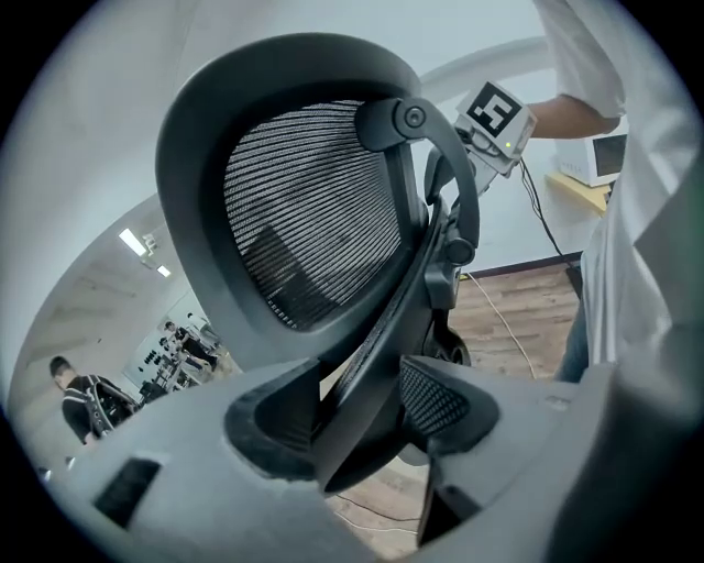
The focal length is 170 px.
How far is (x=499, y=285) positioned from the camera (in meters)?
1.069

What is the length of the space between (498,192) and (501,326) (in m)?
0.865

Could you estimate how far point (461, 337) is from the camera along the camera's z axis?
0.994 m

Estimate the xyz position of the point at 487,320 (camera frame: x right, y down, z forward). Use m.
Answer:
(0.908, 0.285, 0.951)

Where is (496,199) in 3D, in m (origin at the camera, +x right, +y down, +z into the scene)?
(0.922, -0.523, 0.833)

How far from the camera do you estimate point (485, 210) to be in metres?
0.916

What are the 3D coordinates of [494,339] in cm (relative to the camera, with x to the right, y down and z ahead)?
(87.3, 37.9, 83.4)

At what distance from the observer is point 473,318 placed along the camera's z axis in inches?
40.66

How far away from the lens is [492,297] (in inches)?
41.14

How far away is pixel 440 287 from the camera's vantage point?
0.123 meters

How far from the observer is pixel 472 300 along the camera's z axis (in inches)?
44.97

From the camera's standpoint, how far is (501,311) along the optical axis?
3.037 feet

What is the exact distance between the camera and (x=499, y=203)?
0.838 metres
